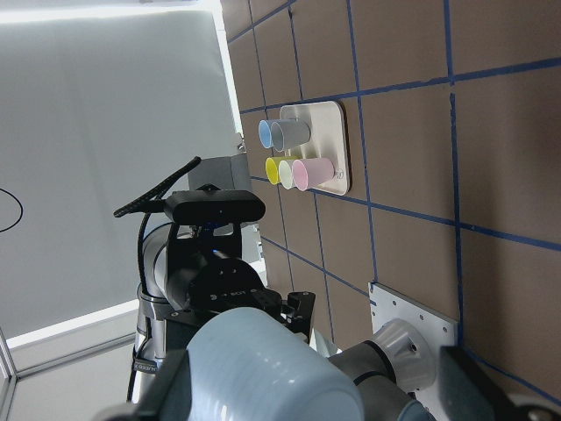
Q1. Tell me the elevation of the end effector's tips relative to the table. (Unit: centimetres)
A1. 47.4 centimeters

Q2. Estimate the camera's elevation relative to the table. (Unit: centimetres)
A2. 53.4 centimeters

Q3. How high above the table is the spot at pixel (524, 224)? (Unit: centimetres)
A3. 0.0 centimeters

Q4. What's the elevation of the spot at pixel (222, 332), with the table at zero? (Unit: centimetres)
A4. 48.9 centimeters

